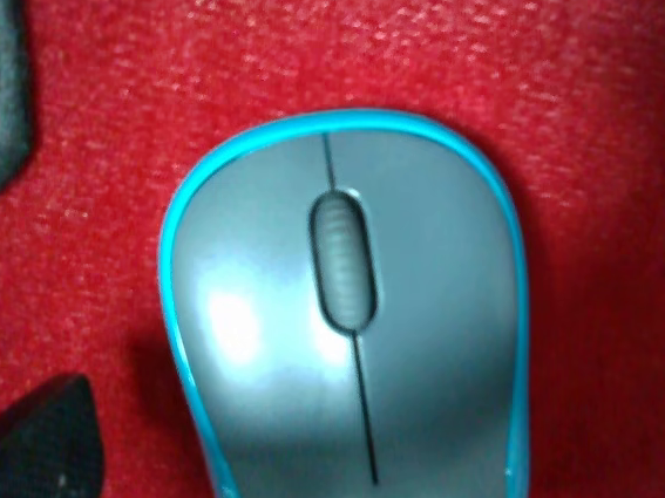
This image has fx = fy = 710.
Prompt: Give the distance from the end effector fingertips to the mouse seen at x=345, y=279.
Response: About 32 millimeters.

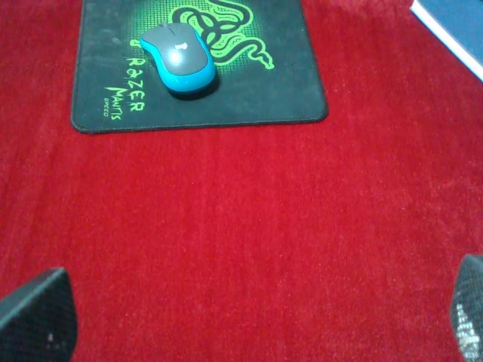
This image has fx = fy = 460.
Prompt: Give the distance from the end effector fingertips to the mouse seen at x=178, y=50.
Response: About 352 millimeters.

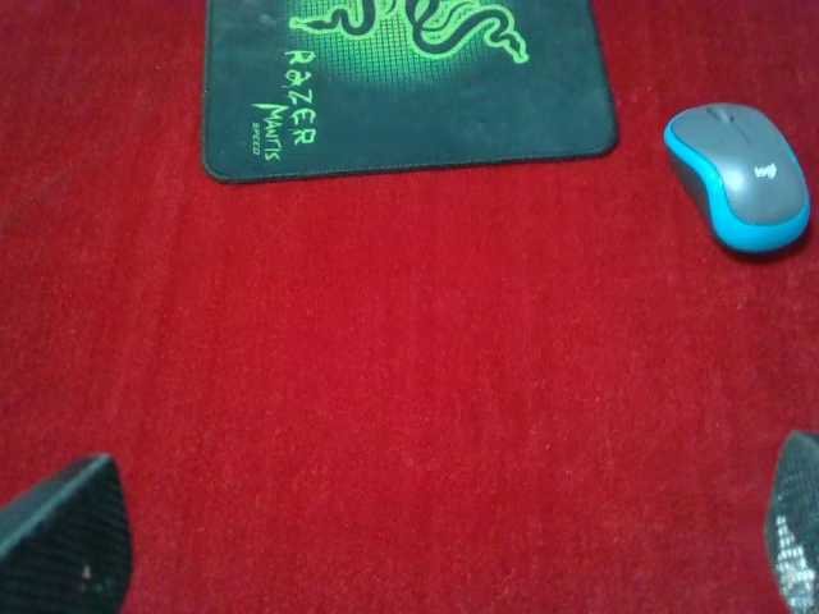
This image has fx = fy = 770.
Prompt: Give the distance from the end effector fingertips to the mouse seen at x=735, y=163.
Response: About 342 millimeters.

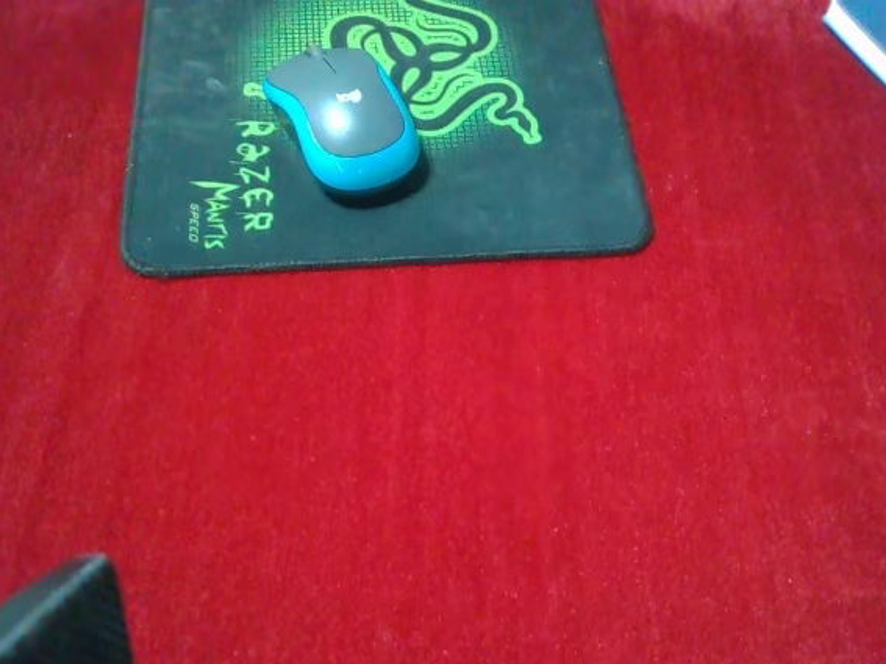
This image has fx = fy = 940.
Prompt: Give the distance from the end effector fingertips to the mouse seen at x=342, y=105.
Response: About 352 millimeters.

